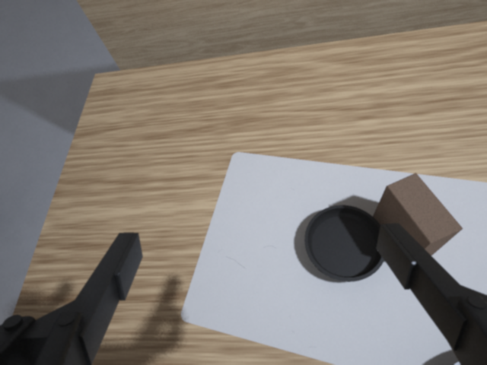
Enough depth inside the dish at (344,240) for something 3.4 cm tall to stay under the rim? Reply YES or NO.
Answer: NO.
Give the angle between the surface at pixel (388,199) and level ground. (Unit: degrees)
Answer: 90°.
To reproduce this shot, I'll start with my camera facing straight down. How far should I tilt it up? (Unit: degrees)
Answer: 31°.
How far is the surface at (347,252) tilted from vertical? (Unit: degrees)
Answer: 90°.
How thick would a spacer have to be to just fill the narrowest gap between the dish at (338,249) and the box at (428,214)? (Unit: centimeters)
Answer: 0.4 cm.
